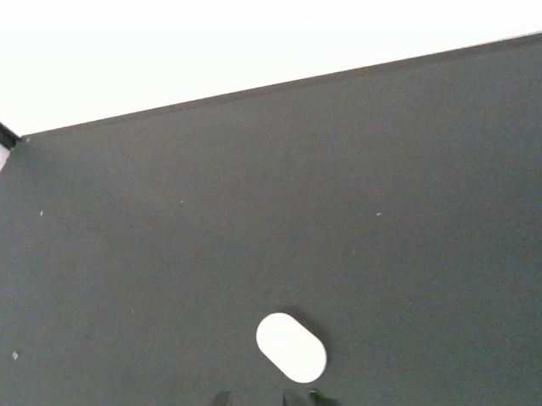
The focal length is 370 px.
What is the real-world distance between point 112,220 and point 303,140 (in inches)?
11.14

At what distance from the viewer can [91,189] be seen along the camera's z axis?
560mm

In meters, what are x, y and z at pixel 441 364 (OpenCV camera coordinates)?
(0.131, 0.125, 0.294)

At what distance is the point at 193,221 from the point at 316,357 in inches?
8.78

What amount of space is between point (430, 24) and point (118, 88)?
46.2cm

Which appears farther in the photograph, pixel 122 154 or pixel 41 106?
pixel 41 106

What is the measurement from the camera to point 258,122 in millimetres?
512

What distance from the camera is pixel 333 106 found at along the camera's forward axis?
0.480 m

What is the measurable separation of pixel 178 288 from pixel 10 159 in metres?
0.535

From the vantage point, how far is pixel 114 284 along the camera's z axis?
0.444 m

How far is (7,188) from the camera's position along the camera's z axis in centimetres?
64.7

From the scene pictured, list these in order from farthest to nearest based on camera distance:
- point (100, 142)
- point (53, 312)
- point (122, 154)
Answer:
point (100, 142) > point (122, 154) > point (53, 312)

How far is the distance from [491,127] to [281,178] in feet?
0.738

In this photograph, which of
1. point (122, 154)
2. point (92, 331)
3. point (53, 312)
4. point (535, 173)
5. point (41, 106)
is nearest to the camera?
point (535, 173)

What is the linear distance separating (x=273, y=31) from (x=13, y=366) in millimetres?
524

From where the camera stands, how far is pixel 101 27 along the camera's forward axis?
0.501 metres

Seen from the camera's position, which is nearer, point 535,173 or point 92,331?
point 535,173

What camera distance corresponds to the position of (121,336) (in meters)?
0.401

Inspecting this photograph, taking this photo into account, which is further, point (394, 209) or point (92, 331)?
point (92, 331)

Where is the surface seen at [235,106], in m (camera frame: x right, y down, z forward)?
(-0.053, -0.143, 0.548)

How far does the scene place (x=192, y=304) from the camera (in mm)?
394

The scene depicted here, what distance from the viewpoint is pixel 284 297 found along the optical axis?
365 millimetres

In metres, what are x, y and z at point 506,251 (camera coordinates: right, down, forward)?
(0.198, 0.041, 0.324)
